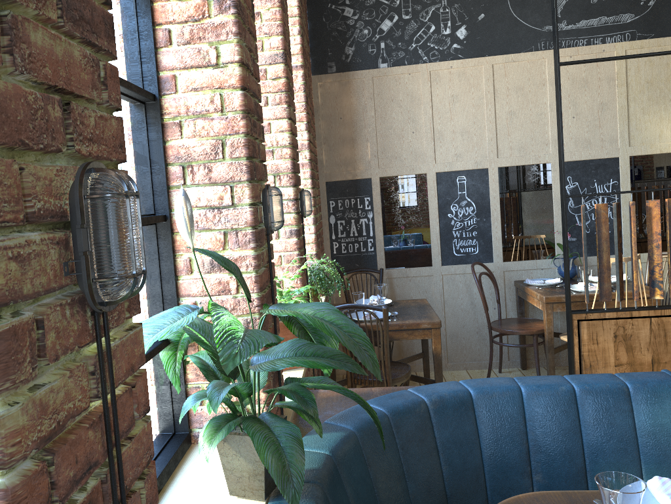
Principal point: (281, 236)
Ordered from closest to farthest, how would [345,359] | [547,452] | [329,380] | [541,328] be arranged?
[345,359]
[329,380]
[547,452]
[541,328]

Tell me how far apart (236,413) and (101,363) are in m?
0.80

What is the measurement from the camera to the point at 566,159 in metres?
4.56

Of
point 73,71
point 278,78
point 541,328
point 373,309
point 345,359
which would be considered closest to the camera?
point 73,71

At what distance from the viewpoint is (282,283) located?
2.89 meters

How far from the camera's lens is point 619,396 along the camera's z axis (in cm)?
191

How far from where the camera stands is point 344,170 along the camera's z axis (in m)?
4.80

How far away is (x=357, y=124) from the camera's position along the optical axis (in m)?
4.76

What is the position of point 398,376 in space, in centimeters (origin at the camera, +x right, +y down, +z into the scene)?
(68, 81, 336)

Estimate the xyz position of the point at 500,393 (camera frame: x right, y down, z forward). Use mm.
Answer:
(751, 533, 1971)

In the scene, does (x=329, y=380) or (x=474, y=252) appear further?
(x=474, y=252)

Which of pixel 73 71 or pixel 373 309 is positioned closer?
pixel 73 71

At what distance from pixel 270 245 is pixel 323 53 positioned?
3.27 meters

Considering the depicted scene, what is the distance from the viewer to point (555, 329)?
15.3 feet

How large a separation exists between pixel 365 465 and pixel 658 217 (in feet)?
7.04

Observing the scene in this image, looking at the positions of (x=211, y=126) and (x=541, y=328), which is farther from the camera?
(x=541, y=328)

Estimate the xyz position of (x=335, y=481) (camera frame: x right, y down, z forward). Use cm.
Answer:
(14, 64, 152)

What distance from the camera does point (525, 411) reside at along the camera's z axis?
1950 mm

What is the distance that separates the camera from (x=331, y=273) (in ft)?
11.6

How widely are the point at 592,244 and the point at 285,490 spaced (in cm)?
424

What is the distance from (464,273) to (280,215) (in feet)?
11.0

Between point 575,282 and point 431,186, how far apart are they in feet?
4.27

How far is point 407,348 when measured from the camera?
4837 millimetres
